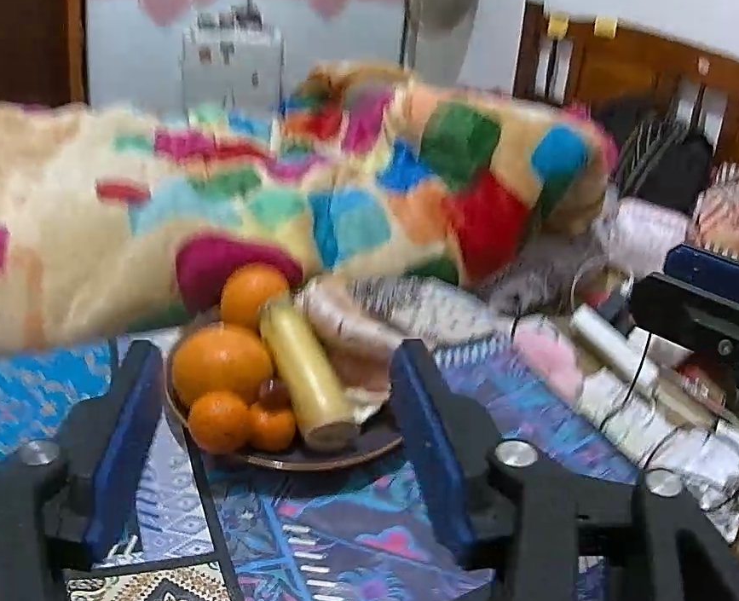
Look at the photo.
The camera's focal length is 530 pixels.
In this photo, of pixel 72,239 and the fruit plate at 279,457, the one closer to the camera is the fruit plate at 279,457.
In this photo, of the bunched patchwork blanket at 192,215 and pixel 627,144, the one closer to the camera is the bunched patchwork blanket at 192,215.
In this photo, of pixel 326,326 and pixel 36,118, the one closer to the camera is pixel 326,326.
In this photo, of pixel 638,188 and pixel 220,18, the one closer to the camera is pixel 638,188.
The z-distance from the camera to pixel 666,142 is 1065mm.
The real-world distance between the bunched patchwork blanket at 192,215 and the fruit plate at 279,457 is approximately 384mm.
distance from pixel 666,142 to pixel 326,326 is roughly 1093mm
